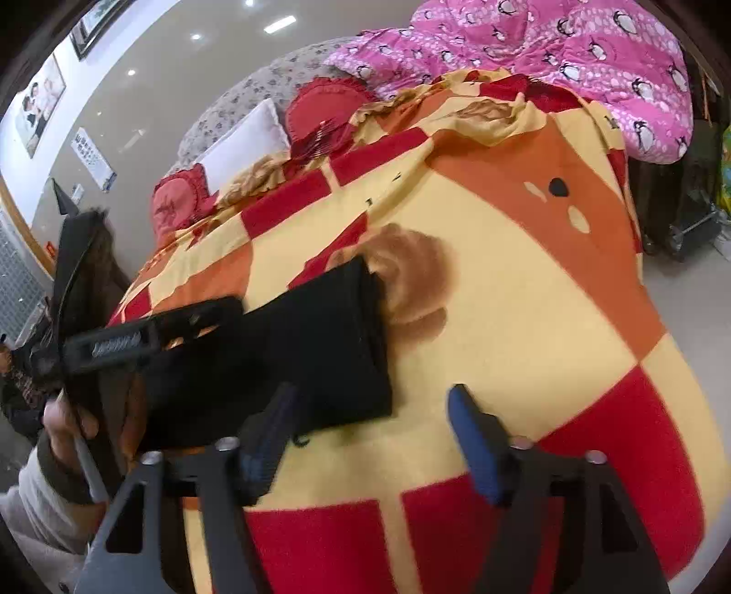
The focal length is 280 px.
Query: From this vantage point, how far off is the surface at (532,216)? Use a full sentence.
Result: The surface at (532,216) lies at roughly 0.168 m from the camera.
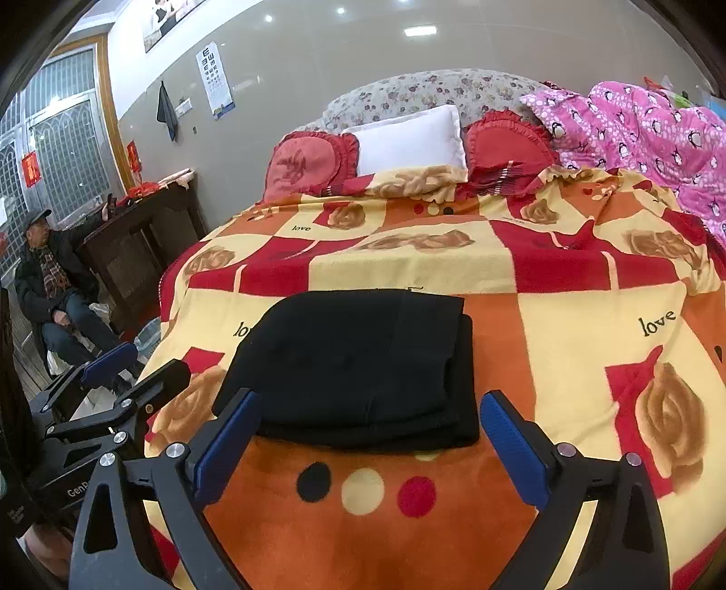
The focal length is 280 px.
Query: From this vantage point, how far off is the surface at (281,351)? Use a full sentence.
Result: The surface at (281,351) lies at roughly 0.224 m from the camera.
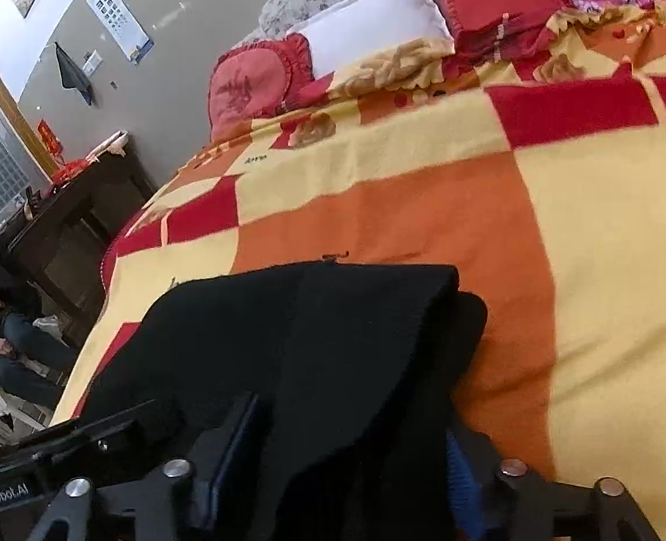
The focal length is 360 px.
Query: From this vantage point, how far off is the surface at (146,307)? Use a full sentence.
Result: The surface at (146,307) lies at roughly 0.361 m from the camera.
